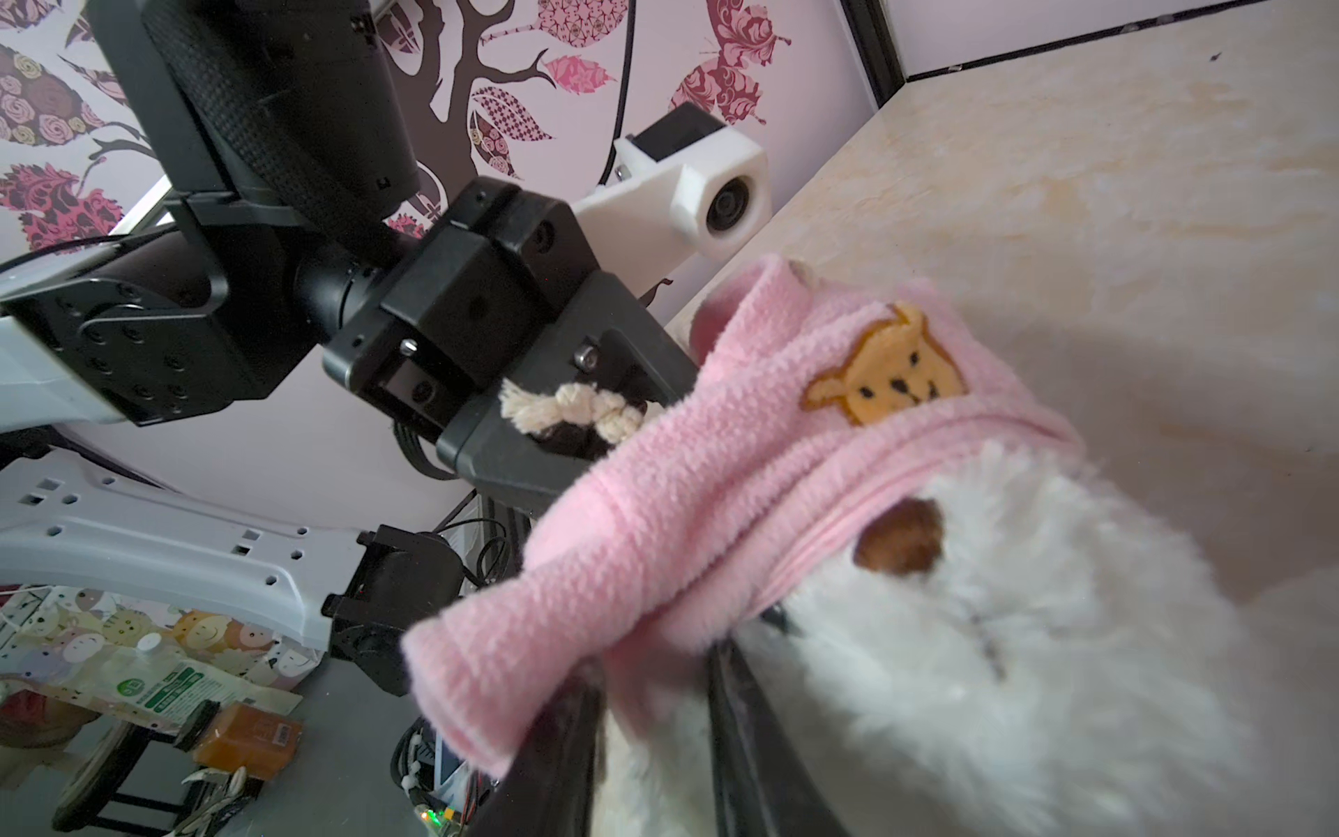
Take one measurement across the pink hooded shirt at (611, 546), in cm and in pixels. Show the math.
Real size ≈ 11.6 cm
Opposite edges: (411, 671), (966, 328)
Size in pixels = √((966 − 411)² + (671 − 328)²) = 652 px
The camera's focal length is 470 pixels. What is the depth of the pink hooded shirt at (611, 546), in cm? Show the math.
Distance from the camera = focal length × real size / size in pixels = 470 × 11.6 / 652 = 8.4 cm
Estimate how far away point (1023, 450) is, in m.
0.074
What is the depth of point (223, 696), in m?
0.561
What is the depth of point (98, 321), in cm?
15.6
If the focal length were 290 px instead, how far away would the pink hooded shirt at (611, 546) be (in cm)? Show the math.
Distance from the camera = focal length × real size / size in pixels = 290 × 11.6 / 652 = 5.2 cm
